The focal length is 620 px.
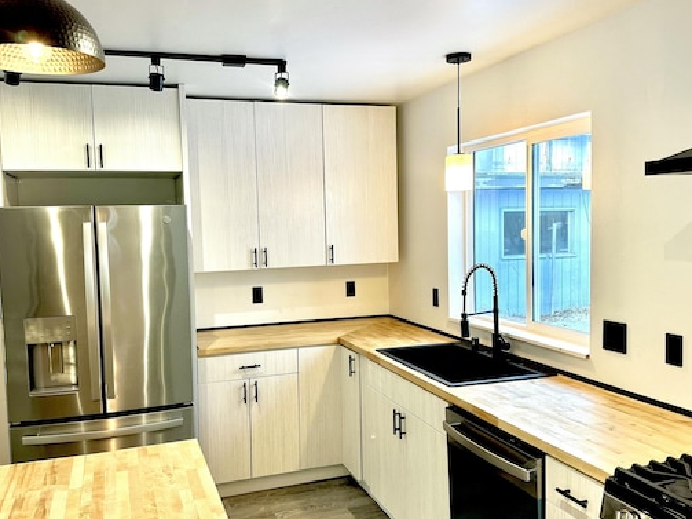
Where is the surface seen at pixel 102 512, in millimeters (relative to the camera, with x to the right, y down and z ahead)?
(-630, 655, 1566)

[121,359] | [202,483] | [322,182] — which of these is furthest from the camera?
[322,182]

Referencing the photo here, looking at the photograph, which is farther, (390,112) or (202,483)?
(390,112)

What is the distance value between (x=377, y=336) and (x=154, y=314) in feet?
4.25

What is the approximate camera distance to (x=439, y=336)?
3619 millimetres

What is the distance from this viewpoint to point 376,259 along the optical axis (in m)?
4.04

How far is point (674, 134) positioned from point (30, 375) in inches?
116

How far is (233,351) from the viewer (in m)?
3.44

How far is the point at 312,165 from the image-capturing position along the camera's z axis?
3887 millimetres

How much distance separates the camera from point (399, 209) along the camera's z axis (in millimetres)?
4170

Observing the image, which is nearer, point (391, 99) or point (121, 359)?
point (121, 359)

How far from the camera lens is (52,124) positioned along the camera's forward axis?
3124 mm

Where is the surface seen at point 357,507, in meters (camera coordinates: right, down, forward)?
(0.06, 1.38, 3.42)

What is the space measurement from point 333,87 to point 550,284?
1.60 m

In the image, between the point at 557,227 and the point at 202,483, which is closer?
the point at 202,483

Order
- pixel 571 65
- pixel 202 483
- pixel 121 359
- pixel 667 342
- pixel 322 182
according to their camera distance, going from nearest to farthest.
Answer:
pixel 202 483 → pixel 667 342 → pixel 571 65 → pixel 121 359 → pixel 322 182

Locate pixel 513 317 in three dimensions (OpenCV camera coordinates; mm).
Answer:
(865, 299, 3227)

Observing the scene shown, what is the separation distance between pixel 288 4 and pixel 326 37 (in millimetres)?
419

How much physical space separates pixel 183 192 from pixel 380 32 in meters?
1.47

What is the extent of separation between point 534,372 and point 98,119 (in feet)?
8.19

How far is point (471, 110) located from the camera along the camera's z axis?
130 inches

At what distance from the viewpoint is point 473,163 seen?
350cm

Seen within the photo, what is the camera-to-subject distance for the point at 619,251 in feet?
7.83
